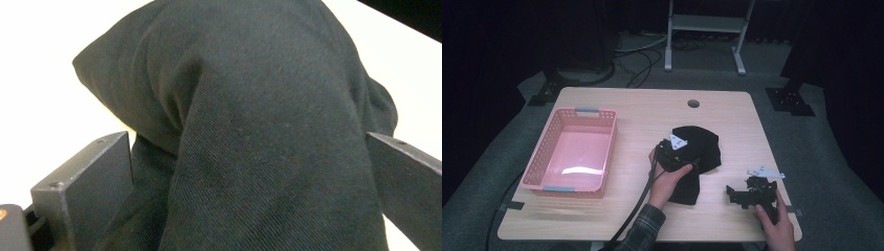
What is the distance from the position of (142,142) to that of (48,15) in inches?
7.44

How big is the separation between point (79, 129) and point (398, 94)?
250mm

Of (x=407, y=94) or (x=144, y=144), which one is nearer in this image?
(x=144, y=144)

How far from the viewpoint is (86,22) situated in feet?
0.75

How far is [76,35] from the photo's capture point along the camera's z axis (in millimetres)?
213

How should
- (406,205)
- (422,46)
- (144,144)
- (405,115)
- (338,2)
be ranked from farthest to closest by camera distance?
(338,2), (422,46), (405,115), (144,144), (406,205)

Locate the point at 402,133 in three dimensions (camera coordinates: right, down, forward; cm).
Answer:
(13.5, 0.6, 17.8)

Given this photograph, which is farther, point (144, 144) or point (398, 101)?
point (398, 101)

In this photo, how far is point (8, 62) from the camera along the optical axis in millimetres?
184

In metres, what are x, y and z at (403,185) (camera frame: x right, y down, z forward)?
(0.058, 0.019, 0.076)

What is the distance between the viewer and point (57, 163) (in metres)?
0.14

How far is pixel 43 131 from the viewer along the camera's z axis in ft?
0.49

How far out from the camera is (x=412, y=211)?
0.07 m

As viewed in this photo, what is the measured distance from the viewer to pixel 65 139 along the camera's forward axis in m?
0.15

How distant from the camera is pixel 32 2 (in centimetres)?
24.1

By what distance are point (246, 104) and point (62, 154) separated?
0.418 feet

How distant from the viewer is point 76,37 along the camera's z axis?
0.21 meters

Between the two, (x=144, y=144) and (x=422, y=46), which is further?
(x=422, y=46)

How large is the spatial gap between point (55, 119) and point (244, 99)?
0.477 feet

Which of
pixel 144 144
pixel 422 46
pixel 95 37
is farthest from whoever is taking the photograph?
pixel 422 46

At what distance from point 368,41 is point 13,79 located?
0.32m

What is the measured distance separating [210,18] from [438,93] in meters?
0.24

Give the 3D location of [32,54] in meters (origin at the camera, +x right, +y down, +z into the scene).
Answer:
(-0.150, -0.057, 0.193)
